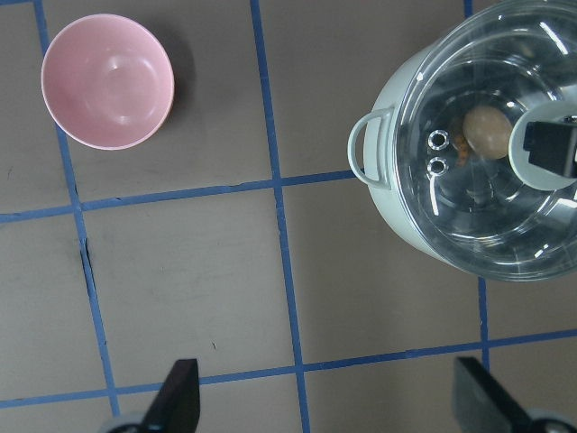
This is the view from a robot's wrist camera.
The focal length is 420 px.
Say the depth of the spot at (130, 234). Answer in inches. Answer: 19.8
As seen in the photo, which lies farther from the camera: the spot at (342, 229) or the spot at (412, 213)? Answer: spot at (342, 229)
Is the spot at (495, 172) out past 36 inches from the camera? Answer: no
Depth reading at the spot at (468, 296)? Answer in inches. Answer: 20.6
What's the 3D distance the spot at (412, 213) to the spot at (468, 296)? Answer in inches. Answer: 8.5
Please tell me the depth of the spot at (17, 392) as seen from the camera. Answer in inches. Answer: 20.7
